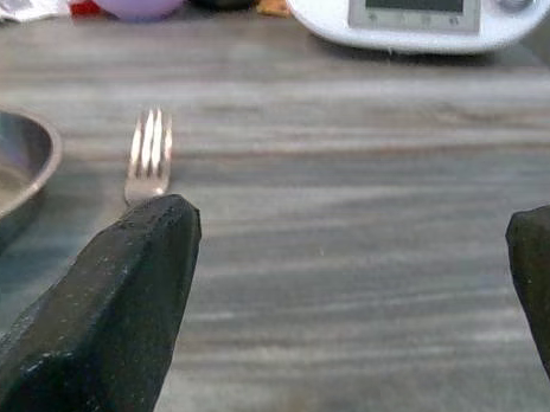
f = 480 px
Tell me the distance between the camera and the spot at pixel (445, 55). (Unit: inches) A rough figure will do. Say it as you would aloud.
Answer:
Eighteen inches.
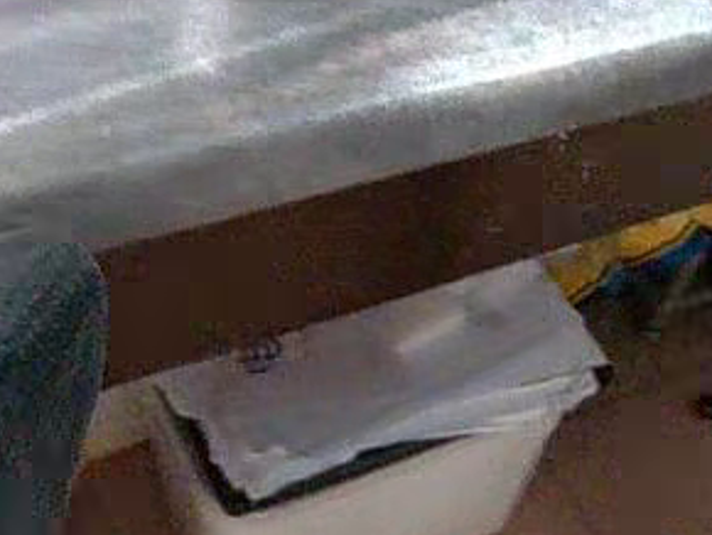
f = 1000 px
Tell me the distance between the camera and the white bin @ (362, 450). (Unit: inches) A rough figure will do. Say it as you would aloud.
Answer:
Twenty-eight inches.
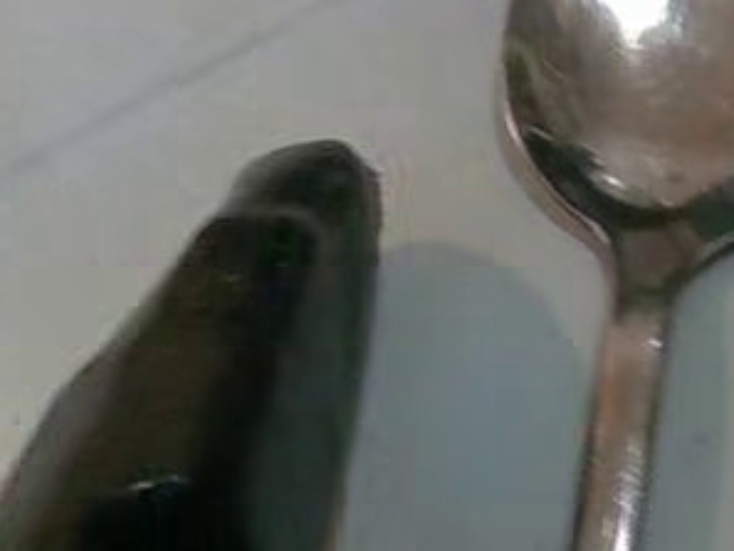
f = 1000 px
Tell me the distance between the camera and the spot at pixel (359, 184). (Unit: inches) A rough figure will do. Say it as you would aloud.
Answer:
Four inches.
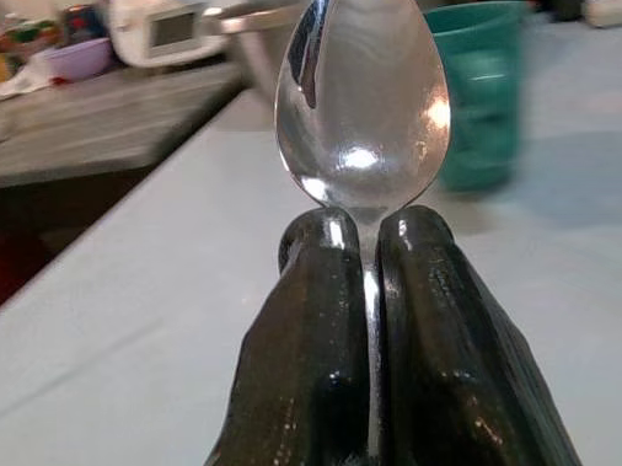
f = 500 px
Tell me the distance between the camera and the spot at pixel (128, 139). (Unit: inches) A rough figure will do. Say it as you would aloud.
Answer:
Twenty-one inches.
